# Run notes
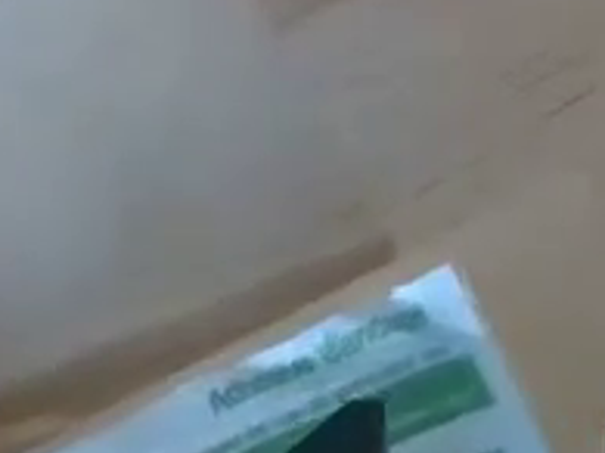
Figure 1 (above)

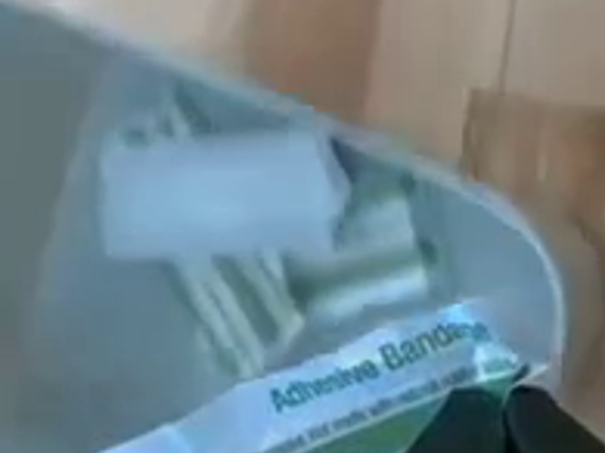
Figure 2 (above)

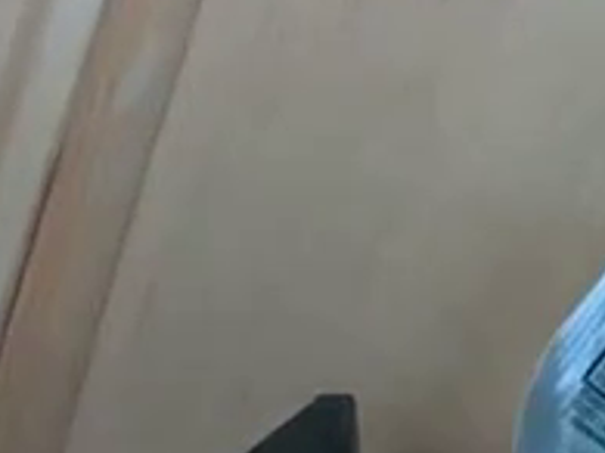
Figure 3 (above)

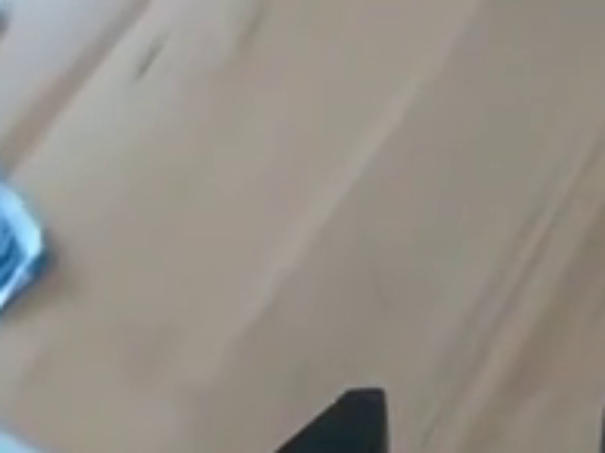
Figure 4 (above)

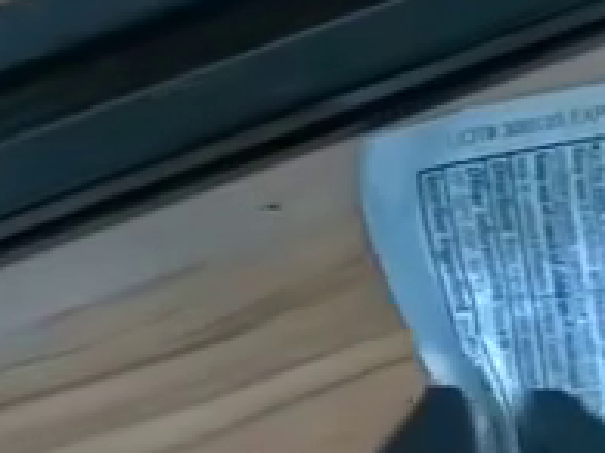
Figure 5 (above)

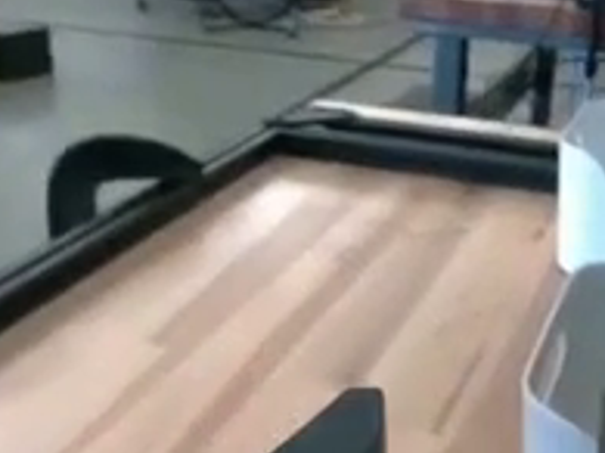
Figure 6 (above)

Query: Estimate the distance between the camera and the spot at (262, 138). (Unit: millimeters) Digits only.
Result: 818
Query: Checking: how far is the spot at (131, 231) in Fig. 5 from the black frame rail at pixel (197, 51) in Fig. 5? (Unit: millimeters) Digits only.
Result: 18
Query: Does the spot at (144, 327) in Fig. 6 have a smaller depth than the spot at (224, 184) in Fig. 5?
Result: no
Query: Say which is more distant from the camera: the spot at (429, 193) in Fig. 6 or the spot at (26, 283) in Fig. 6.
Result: spot at (429, 193) in Fig. 6
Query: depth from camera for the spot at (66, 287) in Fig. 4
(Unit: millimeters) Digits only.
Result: 286
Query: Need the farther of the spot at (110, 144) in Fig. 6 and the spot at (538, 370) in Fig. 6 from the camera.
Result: spot at (110, 144) in Fig. 6
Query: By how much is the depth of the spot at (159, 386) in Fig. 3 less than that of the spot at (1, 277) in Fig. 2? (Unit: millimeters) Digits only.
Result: 226
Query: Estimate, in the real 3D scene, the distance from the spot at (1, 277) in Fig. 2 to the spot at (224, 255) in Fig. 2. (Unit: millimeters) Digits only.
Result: 77
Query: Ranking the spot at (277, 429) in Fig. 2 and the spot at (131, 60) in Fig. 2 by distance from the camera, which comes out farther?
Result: spot at (131, 60) in Fig. 2
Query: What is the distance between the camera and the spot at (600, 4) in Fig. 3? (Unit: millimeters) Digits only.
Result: 98
